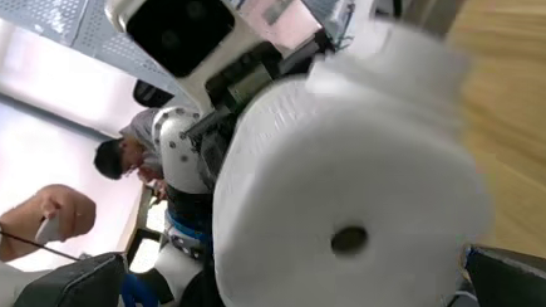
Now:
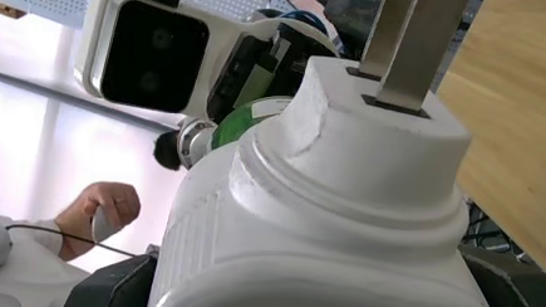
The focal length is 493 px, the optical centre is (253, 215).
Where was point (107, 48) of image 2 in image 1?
moved
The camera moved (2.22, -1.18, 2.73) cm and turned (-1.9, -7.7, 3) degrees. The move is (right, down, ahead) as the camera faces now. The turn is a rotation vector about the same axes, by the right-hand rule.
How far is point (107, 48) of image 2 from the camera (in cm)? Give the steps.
Match in image 1: it moved, so can't triangulate
Depth ≈ 19.6 cm
